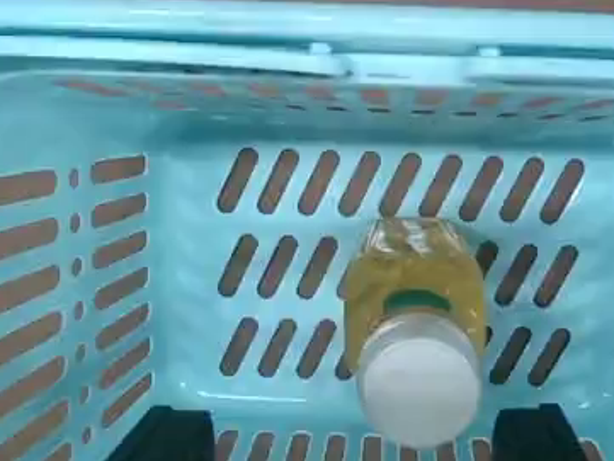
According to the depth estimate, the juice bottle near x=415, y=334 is 206 millimeters from the camera.
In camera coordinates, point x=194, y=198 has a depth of 368 millimeters.
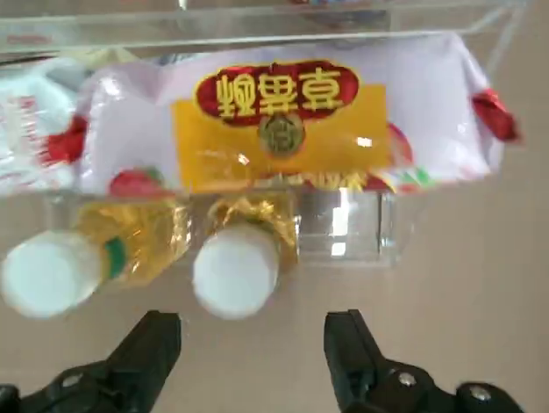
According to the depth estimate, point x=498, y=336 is 314 millimeters from the camera.
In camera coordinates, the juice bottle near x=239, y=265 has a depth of 154 millimeters.
